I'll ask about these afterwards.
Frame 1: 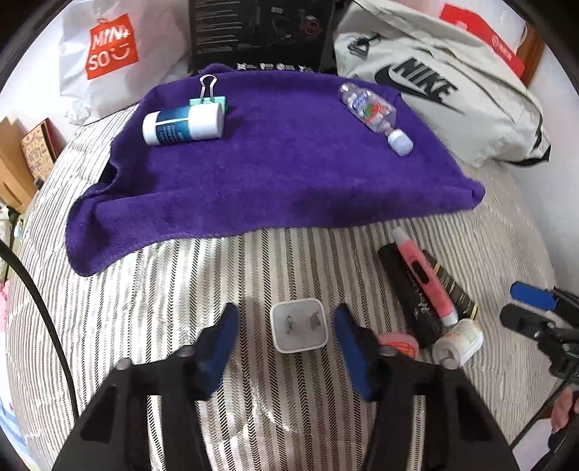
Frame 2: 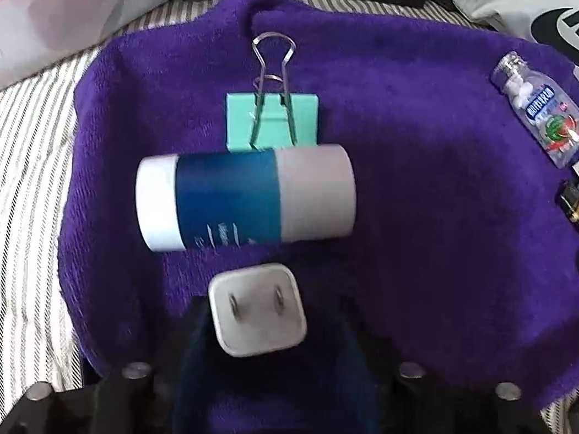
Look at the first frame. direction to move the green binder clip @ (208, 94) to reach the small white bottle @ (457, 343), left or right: right
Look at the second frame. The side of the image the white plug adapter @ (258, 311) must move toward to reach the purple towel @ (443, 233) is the right.
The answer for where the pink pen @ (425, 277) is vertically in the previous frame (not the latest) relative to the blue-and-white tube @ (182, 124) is down.
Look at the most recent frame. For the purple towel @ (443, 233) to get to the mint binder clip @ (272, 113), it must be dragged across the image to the left.
